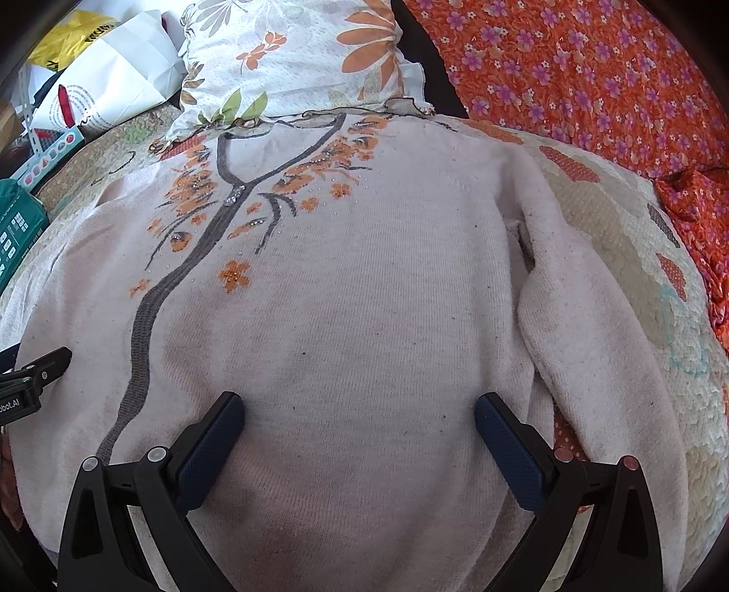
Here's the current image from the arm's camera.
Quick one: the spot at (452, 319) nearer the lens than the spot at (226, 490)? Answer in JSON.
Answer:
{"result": false}
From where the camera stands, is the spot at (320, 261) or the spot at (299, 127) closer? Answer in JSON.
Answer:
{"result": "spot at (320, 261)"}
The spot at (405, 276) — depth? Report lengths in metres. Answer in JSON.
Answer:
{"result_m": 0.145}
